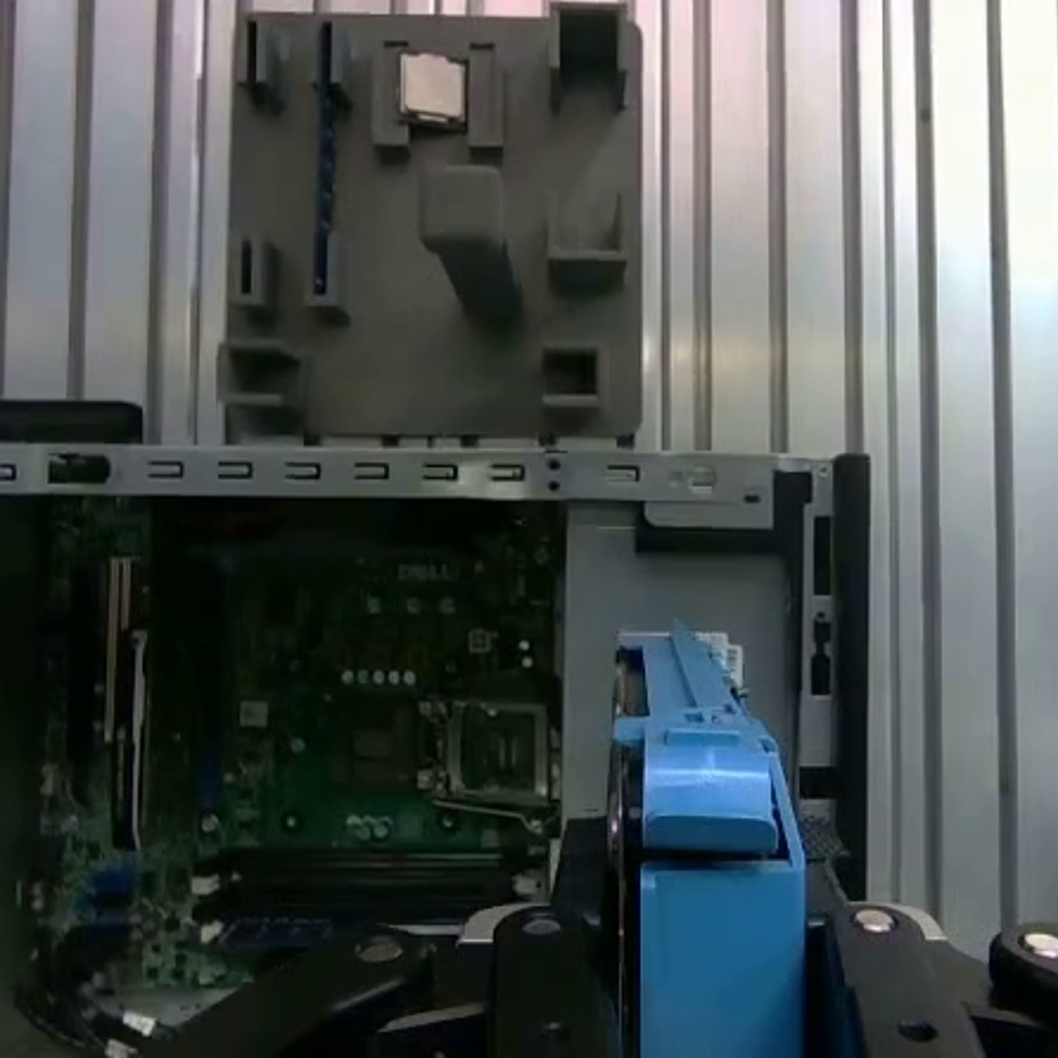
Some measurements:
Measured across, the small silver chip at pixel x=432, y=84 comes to 0.033 m.
